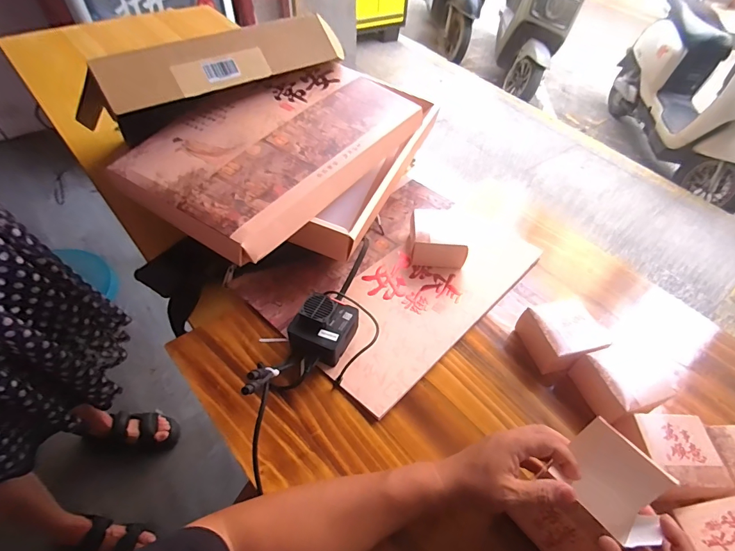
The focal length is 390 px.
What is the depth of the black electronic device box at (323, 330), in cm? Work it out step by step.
Edge pixels: (337, 299), (306, 360)
Real span ≈ 9.1 cm
Span in pixels = √((337 − 306)² + (360 − 299)²) = 68 px
Distance from the camera = focal length × real span / span in pixels = 390 × 9.1 / 68 = 52.2 cm
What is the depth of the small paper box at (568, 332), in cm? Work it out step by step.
Edge pixels: (527, 352), (592, 316)
Real span ≈ 10.5 cm
Span in pixels = √((592 − 527)² + (352 − 316)²) = 74 px
Distance from the camera = focal length × real span / span in pixels = 390 × 10.5 / 74 = 55.3 cm
